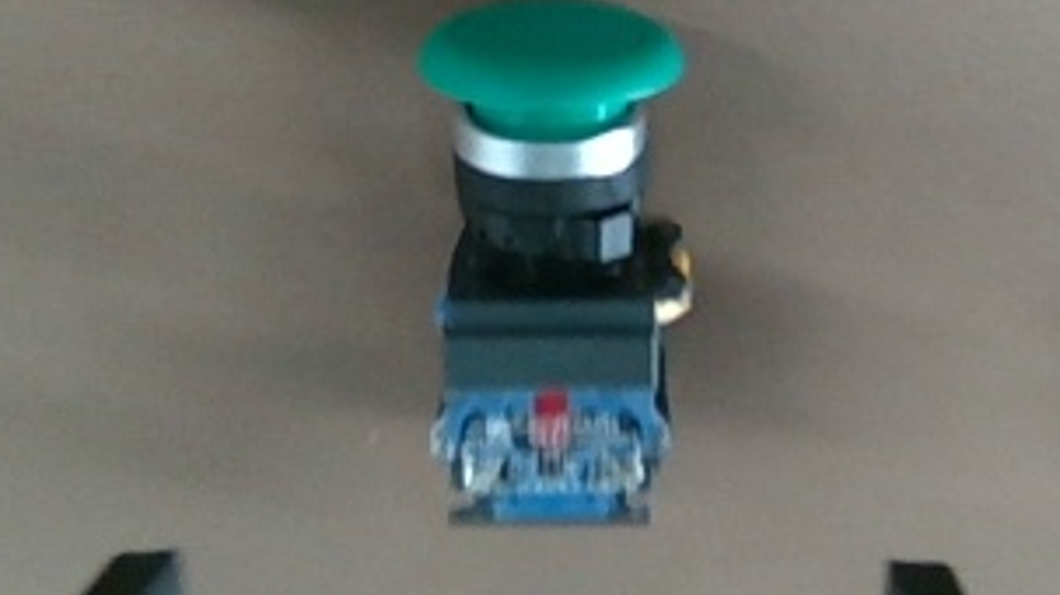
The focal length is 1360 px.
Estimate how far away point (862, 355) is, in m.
0.235
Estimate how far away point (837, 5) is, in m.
0.217
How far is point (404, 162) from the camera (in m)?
0.224
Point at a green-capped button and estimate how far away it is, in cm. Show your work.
Pixel: (550, 68)
Edge pixels: (421, 68), (683, 68)
Span in pixels = 683 - 421 = 262 px
Real span ~ 3.9 cm
Distance from the camera = focal length * real span / span in pixels = 1360 * 3.9 / 262 = 20.2 cm
